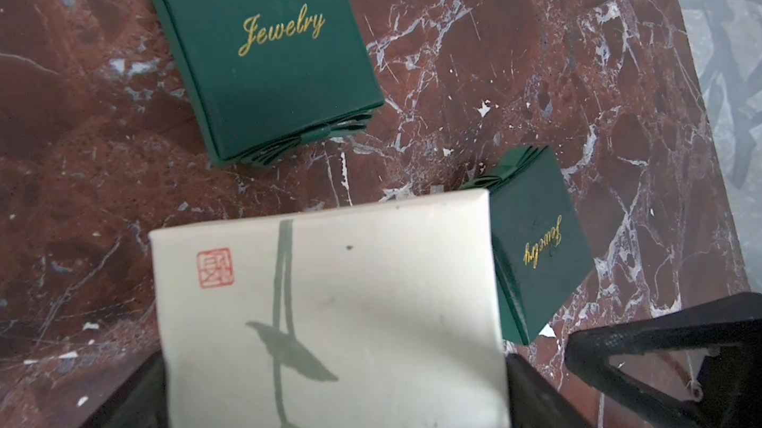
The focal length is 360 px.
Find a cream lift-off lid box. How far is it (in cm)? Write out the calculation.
Location: (329, 322)
Edges: (167, 369), (501, 339)
Size in the image = √((501 - 167)² + (369 - 339)²) = 335 px
True size ≈ 8.2 cm
Distance from the camera = focal length × true size / size in the image = 360 × 8.2 / 335 = 8.8 cm
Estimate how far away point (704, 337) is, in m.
0.138
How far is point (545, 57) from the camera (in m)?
0.308
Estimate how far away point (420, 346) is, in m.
0.087
